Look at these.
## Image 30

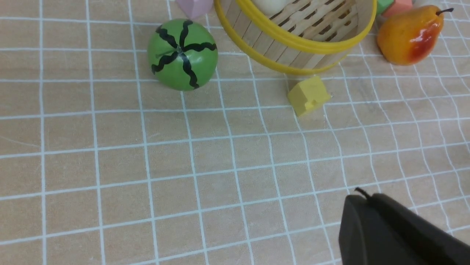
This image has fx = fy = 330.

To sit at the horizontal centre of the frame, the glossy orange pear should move left.
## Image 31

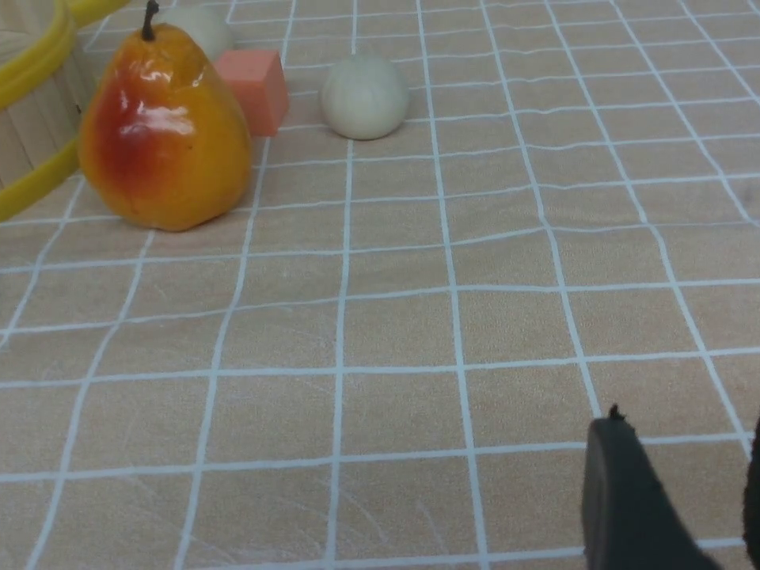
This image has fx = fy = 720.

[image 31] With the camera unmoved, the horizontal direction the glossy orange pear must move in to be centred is right.
